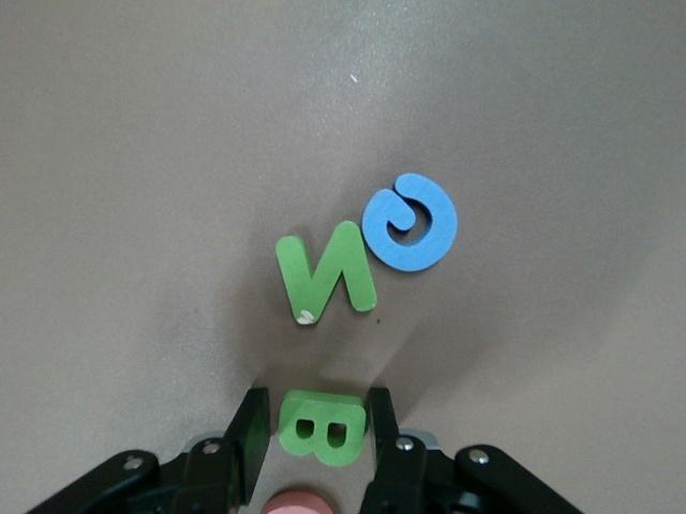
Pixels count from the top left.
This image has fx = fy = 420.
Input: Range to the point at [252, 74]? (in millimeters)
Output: 142 mm
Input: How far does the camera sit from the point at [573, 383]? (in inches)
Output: 6 in
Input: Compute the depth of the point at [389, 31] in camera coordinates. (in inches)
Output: 5 in
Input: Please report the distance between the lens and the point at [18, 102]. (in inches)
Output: 6 in
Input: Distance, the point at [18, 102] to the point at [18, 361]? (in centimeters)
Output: 10 cm
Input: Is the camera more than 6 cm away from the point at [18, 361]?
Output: yes
